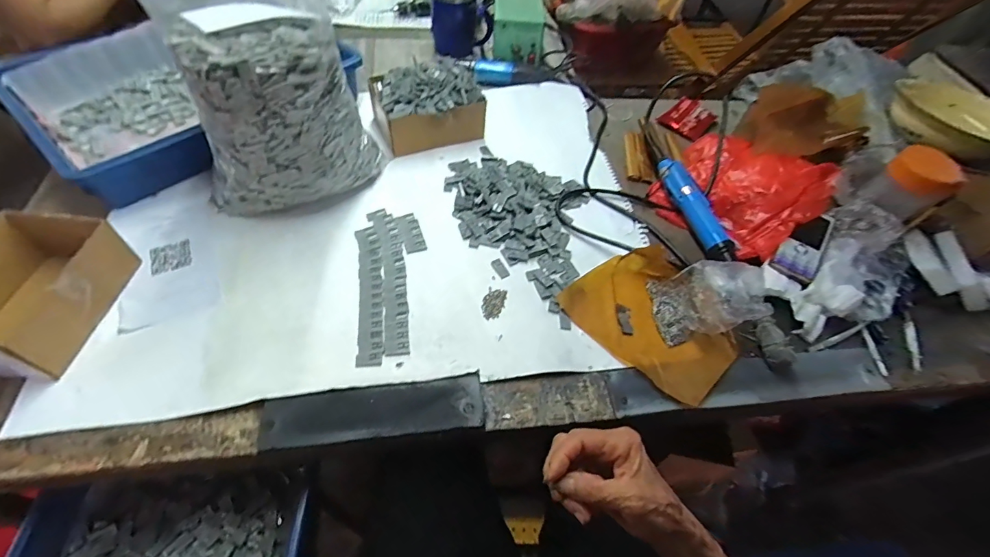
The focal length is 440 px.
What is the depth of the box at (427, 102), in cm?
69.9
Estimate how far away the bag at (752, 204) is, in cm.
62.4
